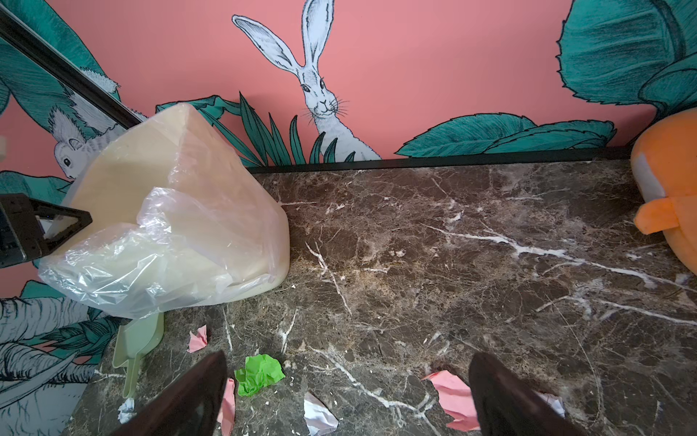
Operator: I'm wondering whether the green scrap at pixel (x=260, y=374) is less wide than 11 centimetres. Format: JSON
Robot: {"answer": true}
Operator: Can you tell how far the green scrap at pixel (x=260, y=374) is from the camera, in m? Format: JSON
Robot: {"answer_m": 0.401}
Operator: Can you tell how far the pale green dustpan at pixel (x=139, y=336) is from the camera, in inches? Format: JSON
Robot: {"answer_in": 21.7}
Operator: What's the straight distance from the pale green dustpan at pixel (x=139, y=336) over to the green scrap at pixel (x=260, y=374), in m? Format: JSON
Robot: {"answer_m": 0.359}
